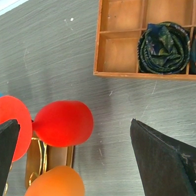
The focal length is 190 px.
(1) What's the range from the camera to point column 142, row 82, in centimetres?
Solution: Estimated at 41.7 cm.
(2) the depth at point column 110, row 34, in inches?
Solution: Depth: 16.1 in.
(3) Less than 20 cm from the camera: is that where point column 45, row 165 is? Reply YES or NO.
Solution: NO
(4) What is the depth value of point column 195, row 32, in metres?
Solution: Approximately 0.352 m.
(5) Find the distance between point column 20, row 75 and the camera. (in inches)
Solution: Maybe 20.9 in.
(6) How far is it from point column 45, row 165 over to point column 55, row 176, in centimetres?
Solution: Just about 17.7 cm.
